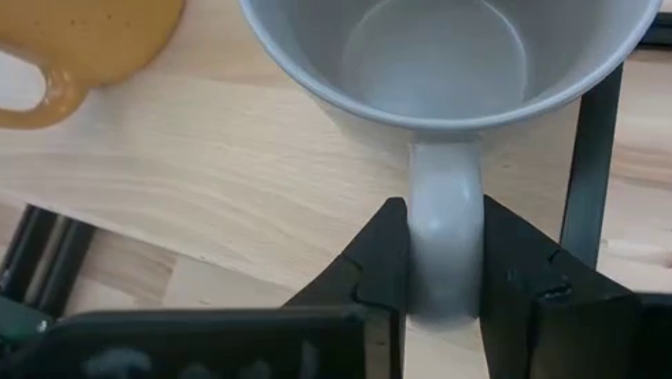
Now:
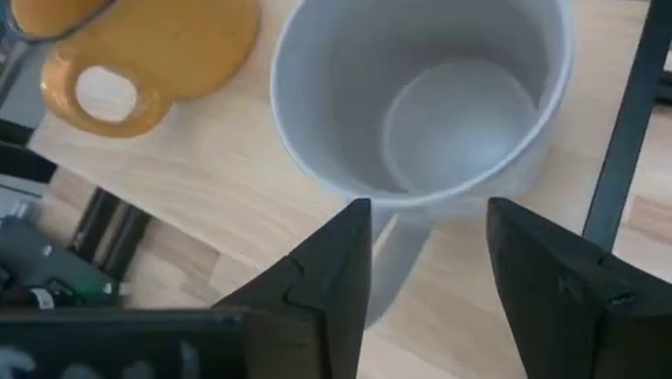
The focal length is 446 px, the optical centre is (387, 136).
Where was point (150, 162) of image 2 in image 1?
[70, 161]
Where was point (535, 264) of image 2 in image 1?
on the gripper
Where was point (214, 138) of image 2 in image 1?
[145, 122]
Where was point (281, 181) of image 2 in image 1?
[227, 158]
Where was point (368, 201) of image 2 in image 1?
on the gripper
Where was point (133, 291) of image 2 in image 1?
hidden
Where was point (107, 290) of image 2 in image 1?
[43, 328]
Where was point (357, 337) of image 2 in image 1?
on the gripper
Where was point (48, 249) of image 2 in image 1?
out of view
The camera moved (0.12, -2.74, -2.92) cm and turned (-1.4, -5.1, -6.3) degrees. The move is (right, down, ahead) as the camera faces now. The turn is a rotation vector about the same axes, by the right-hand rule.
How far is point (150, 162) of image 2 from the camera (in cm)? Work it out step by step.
Same point in image 1: (70, 161)
Lens distortion: small
Without the rotation = (70, 161) rotated by (1.4, 5.1, 6.3) degrees = (126, 118)
Parallax in y = 118 - 162 = -44 px
Pixels from centre = 118 - 136 = -18 px
Depth = (focal length × move down - pixels from centre × move ahead) / parallax = (446 × (-2.74) - (-18) × (-2.92)) / (-44) = (-1222.04 - 52.56) / (-44) = -1274.6 / (-44) = 29.0 cm
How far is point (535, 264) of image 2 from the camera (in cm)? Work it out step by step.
Same point in image 1: it moves with the camera, so can't triangulate
Depth ≈ 7.7 cm
